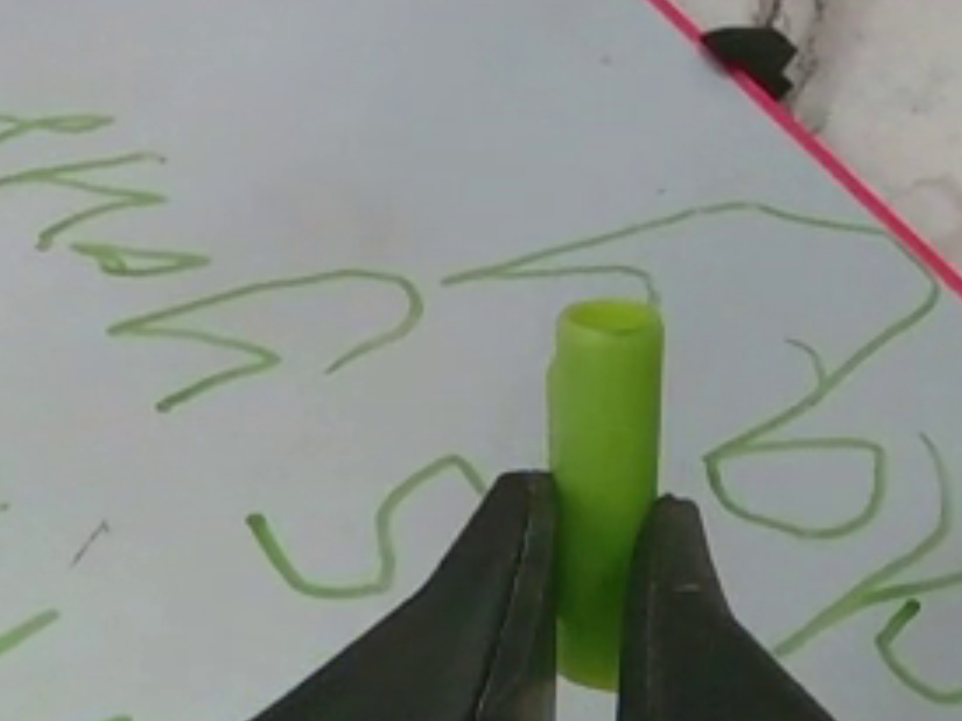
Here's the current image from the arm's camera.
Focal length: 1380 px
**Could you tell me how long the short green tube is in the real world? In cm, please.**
It's about 4.2 cm long.

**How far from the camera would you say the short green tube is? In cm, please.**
Maybe 13.5 cm.

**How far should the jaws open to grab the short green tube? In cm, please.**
Looks like 1.0 cm.

